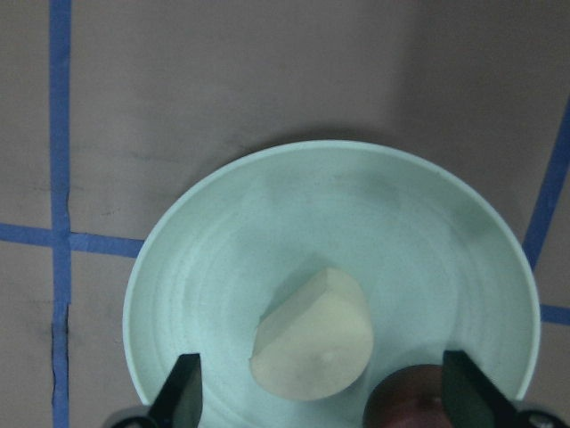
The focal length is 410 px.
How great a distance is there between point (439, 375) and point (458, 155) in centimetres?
11.2

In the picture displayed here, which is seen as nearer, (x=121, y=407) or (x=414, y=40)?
(x=414, y=40)

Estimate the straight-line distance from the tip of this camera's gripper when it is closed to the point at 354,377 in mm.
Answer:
37

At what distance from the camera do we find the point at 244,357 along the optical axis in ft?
0.755

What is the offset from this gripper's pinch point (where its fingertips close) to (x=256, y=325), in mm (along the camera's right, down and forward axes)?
(-29, 2, 64)

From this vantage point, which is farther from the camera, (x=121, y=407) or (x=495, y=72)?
(x=121, y=407)

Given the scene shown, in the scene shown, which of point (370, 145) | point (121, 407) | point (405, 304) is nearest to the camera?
point (370, 145)

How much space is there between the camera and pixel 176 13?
0.188 meters

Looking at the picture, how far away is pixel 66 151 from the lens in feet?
0.679

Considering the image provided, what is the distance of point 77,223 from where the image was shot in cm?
21.7

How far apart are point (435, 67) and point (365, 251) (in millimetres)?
93

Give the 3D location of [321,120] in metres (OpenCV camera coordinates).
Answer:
(0.016, -0.044, 0.197)

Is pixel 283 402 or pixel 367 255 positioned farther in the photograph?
pixel 283 402

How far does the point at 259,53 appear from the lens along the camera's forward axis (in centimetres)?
19.1

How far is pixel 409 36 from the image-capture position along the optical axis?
0.609 feet

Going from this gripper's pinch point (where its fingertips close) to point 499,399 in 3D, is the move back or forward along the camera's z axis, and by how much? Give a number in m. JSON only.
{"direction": "back", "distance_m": 0.048}

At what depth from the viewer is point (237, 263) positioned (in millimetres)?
215

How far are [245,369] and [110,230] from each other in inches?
4.18

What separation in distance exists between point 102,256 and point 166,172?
60mm

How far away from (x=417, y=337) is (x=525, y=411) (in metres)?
0.115

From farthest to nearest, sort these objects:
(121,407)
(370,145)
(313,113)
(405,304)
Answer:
1. (121,407)
2. (405,304)
3. (313,113)
4. (370,145)

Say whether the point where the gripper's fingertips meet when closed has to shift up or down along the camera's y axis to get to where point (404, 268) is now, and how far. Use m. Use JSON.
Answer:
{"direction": "up", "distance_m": 0.030}

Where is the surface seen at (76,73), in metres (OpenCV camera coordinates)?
(-0.102, -0.067, 0.197)

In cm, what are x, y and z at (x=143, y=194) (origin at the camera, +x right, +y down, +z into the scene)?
(-7.4, -0.9, 21.1)

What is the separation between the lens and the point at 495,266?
19.5 cm

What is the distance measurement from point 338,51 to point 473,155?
0.081 m

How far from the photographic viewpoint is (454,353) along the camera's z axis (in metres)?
0.140
